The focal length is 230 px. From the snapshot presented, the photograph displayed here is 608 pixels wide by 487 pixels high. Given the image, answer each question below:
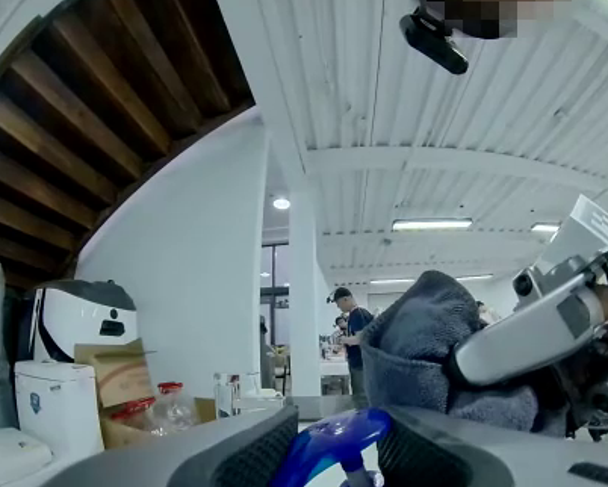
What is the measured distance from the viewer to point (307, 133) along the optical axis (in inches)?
84.61

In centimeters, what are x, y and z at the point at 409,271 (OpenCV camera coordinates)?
(208.6, 50.3, 423.0)

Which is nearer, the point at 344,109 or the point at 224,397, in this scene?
the point at 224,397

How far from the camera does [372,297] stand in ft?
14.991

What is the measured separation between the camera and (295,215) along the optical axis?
7.957ft

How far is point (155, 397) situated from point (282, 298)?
5.140 m

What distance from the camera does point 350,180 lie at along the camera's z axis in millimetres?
2745

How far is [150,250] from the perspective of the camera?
1446mm

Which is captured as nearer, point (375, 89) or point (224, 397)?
point (224, 397)

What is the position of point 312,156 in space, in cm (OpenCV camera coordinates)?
(7.1, -87.5, 231.0)

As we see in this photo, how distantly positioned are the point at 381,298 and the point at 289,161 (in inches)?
139.19

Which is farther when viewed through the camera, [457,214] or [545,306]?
[457,214]

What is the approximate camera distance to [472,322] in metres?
0.093

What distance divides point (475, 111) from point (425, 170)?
2.863 ft

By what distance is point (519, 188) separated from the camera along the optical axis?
94.88 inches

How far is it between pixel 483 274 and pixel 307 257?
4.179 m

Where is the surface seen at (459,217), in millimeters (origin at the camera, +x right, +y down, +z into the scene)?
(2462, -532, 3251)

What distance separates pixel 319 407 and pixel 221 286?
0.866 metres

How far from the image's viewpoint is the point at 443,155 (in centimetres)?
209.3

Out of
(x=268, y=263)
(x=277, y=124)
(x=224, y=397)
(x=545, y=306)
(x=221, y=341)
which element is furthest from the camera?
(x=268, y=263)

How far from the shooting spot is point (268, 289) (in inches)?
239.00

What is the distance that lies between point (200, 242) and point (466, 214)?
12.099 ft

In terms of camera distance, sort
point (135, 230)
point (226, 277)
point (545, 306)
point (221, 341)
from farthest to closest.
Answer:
point (135, 230), point (226, 277), point (221, 341), point (545, 306)
